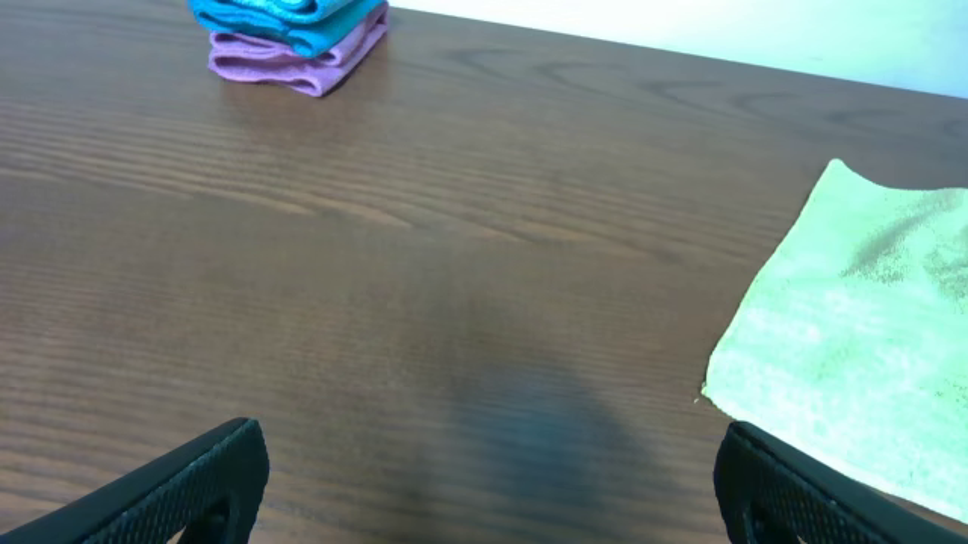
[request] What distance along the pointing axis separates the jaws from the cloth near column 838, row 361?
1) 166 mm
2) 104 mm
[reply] 1) 166 mm
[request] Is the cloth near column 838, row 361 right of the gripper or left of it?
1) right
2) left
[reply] 1) right
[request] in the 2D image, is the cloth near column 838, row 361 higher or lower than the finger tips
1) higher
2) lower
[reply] 1) higher
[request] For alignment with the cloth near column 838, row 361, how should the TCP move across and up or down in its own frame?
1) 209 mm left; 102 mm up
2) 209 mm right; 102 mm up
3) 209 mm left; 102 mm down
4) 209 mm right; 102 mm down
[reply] 4) 209 mm right; 102 mm down
